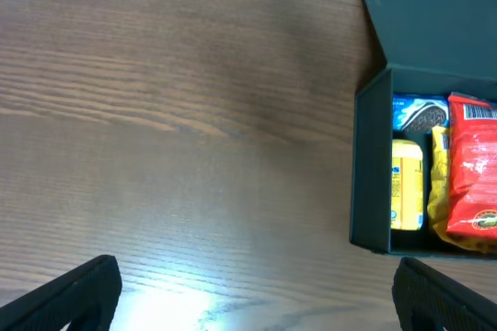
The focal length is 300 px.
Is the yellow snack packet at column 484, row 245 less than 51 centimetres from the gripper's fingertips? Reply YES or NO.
YES.
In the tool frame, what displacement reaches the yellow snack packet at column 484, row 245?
Right by 24.6 centimetres, down by 14.2 centimetres, forward by 17.7 centimetres.
